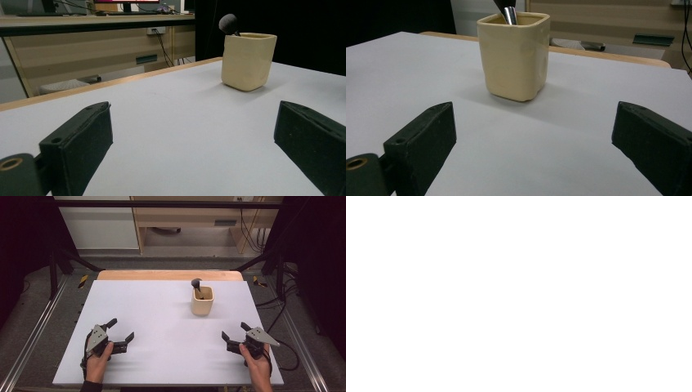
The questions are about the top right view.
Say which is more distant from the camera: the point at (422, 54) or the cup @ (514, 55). the point at (422, 54)
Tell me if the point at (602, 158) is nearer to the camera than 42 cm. yes
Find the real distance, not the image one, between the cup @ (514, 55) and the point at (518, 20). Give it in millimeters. 86 mm
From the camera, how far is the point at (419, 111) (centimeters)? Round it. 25 cm
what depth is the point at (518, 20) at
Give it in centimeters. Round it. 27 cm
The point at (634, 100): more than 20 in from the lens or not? no
